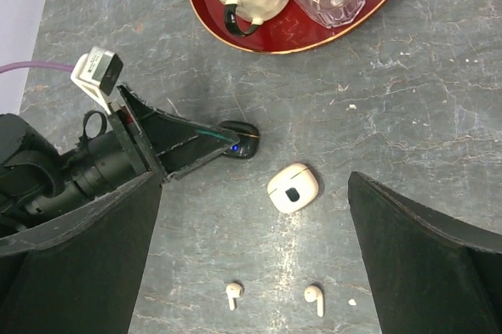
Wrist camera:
Q1. The earbud at [313, 294] — how far ahead of the fingertips along the approach axis?
A1. Close to 1.4 cm.

Q2. Is the earbud at [313, 294] positioned to the left or right of the gripper in this frame?
A2. It's right for the earbud at [313, 294].

